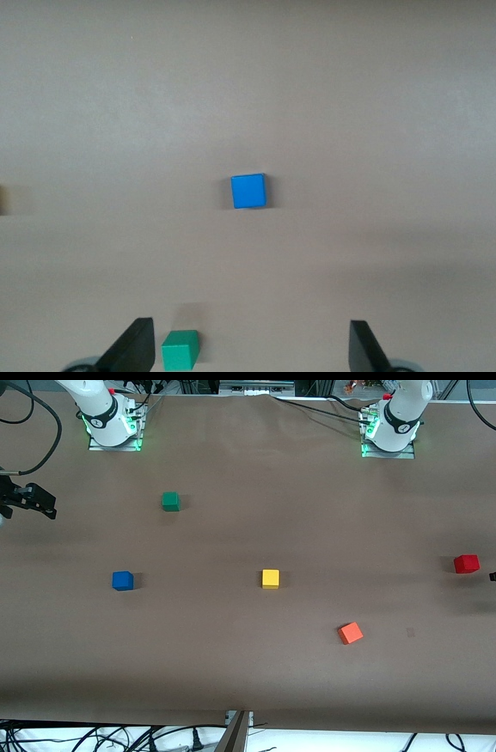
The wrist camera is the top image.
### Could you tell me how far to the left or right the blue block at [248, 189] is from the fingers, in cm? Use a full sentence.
The side offset from the fingertips to the blue block at [248, 189] works out to 3.1 cm left.

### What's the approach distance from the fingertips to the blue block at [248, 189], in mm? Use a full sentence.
The along-axis distance from the fingertips to the blue block at [248, 189] works out to 362 mm.

